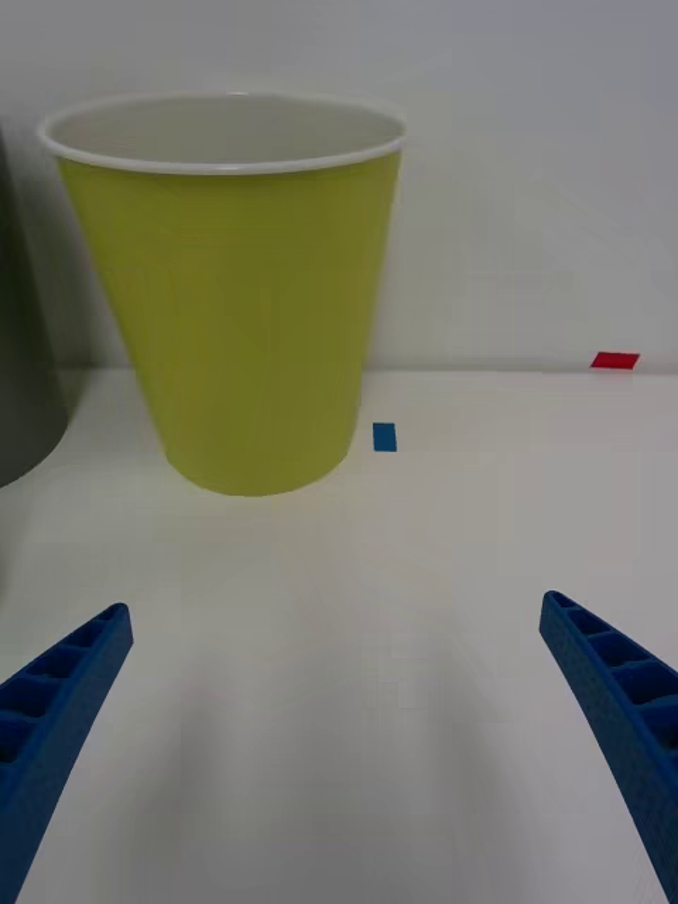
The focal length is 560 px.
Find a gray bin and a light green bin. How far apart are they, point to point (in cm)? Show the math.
Gray bin: pixel (21, 367), depth ≈ 38.1 cm
Light green bin: pixel (247, 297), depth ≈ 29.3 cm
Offset across the image ≈ 17.3 cm
Depth offset = 38.1 - 29.3 = 8.8 cm
Straight-line distance = √(offset across the image² + depth offset²) = √(17.3² + 8.8²) = 19.4 cm
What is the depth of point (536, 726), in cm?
29.0
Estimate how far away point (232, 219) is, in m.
0.260
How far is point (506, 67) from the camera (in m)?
0.388
